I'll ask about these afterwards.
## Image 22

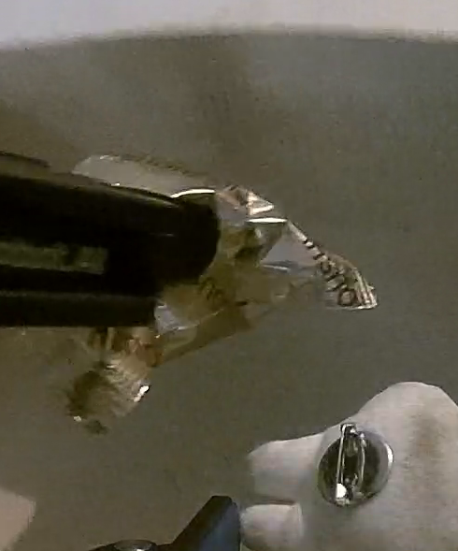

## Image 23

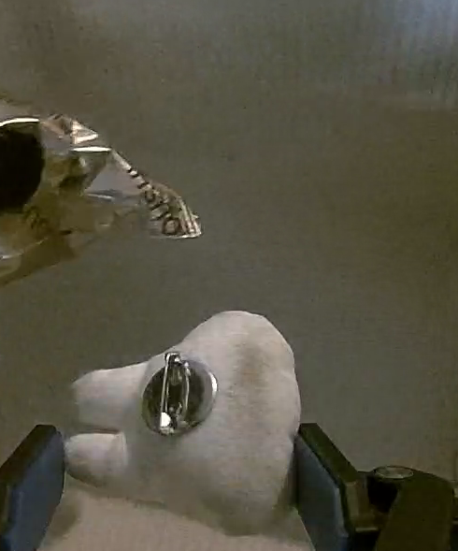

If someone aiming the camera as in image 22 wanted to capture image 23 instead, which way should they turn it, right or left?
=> right
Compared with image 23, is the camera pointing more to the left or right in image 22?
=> left
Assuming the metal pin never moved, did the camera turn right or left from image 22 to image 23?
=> right
